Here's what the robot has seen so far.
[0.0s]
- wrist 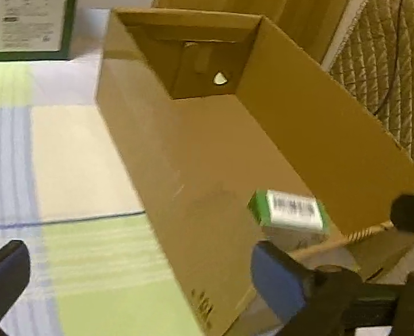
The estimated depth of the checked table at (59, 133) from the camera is 18.1 inches.
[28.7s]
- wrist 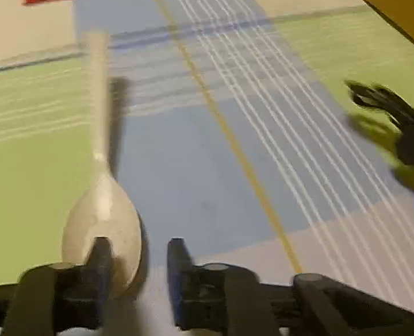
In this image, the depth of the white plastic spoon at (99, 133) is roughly 8.5 inches.
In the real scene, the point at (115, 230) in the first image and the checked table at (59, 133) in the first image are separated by 5.6 inches, point to point.
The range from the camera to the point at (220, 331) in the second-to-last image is 12.3 inches.
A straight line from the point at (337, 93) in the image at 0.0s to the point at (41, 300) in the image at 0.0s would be 14.3 inches long.
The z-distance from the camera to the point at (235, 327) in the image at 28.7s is 3.1 inches.
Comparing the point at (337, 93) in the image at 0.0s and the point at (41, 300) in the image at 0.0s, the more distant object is the point at (337, 93) in the image at 0.0s.
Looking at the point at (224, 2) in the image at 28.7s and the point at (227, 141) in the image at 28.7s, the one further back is the point at (224, 2) in the image at 28.7s.
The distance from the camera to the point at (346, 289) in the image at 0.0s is 3.7 inches.
